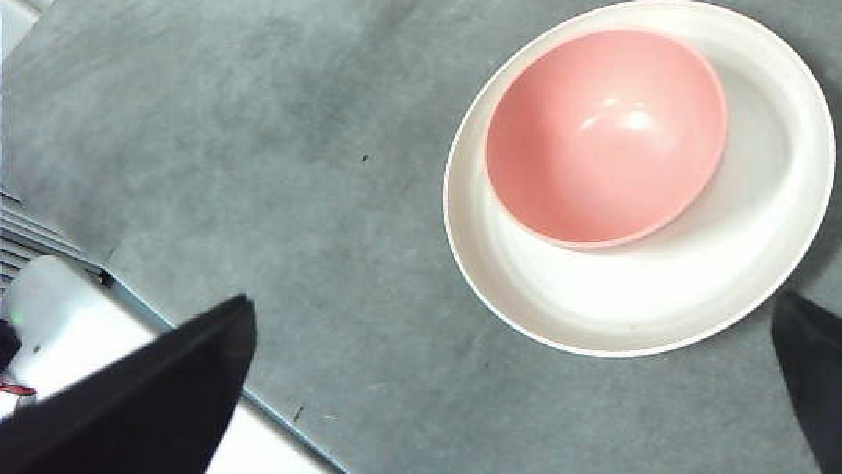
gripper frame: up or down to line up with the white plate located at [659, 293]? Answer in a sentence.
To aim directly at the white plate located at [659, 293], the end effector must shift, in its own frame, down.
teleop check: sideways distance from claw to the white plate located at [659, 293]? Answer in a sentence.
Seen from the wrist camera, the white plate is offset from the fingertips by 0.070 m to the right.
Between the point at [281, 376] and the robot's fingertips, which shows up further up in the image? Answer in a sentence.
In the image, the robot's fingertips appear further up.
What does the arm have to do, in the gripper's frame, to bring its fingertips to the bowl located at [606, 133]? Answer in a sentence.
In the gripper frame, the offset from the fingertips to the bowl located at [606, 133] is 0.052 m to the right, 0.065 m down and 0.268 m forward.
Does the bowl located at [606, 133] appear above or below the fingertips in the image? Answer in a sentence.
In the image, the bowl located at [606, 133] is above the fingertips.
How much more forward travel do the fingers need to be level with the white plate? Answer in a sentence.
The forward offset of the white plate from the gripper's fingertips along the approach axis is 0.189 m.
